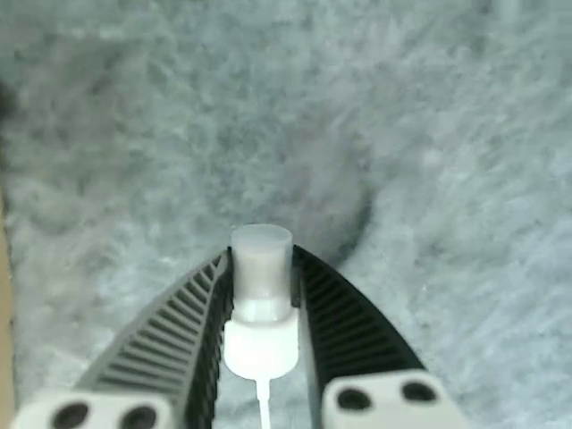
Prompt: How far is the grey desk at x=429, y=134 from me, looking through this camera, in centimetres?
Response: Estimated at 11.1 cm.

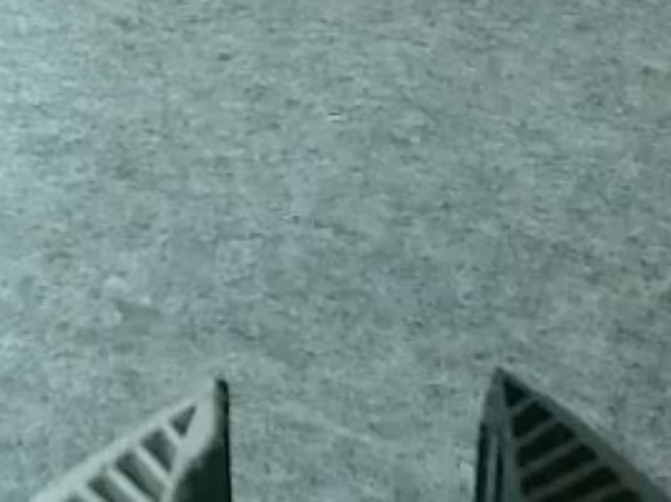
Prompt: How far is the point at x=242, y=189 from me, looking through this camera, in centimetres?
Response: Estimated at 39.4 cm.

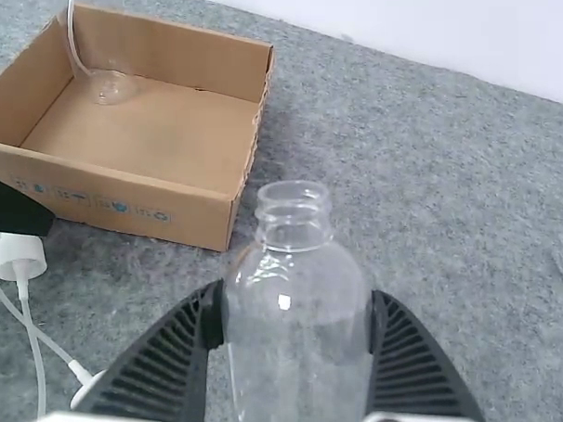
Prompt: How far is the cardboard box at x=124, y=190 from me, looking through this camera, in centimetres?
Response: Estimated at 27.0 cm.

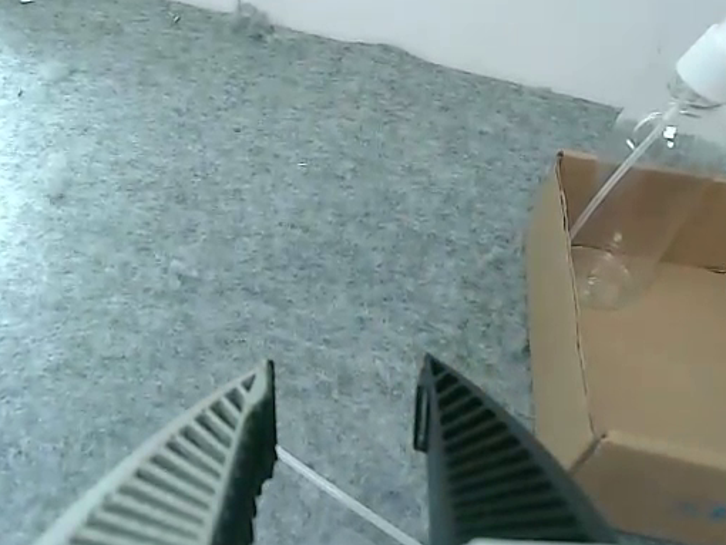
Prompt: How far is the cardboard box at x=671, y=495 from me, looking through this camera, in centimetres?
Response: Estimated at 25.2 cm.

